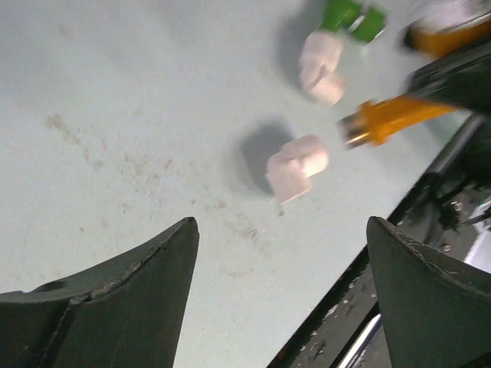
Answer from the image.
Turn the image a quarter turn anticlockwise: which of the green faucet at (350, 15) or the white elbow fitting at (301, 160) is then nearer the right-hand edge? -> The white elbow fitting
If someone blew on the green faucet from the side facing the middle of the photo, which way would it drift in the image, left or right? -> Right
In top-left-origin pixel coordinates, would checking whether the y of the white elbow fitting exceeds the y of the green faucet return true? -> Yes
